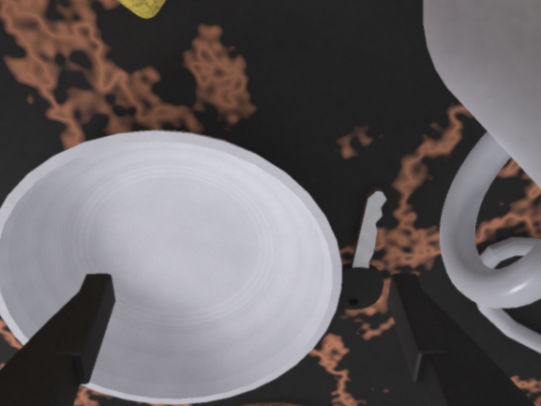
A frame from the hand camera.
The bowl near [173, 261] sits 197 mm from the camera.
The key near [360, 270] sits 206 mm from the camera.
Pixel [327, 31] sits 161 mm from the camera.
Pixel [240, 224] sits 191 mm from the camera.
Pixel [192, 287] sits 204 mm from the camera.
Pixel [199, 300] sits 208 mm from the camera.
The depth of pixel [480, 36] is 122 mm.
